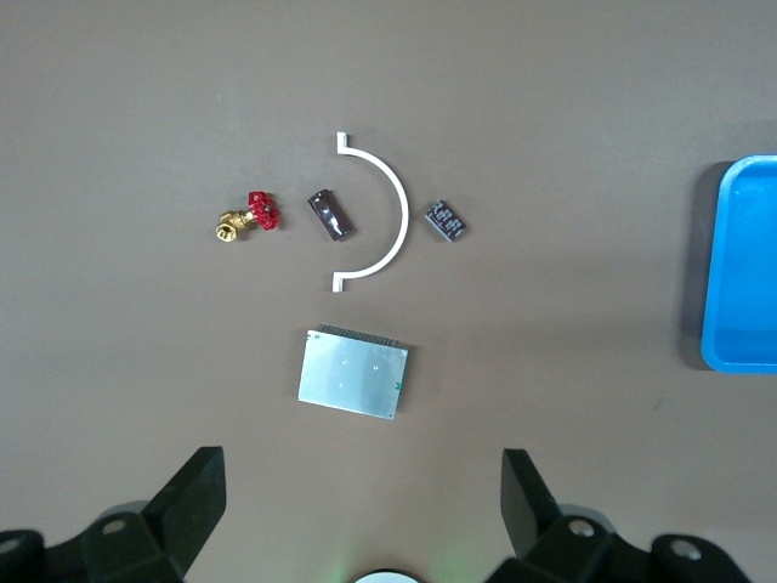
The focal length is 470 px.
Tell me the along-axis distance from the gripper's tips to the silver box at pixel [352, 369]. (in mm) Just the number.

438

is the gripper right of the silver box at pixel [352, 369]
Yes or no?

yes

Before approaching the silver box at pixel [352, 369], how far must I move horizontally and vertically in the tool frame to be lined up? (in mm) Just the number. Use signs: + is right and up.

(-42, -71)

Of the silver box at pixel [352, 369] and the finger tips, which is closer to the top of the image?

the silver box at pixel [352, 369]

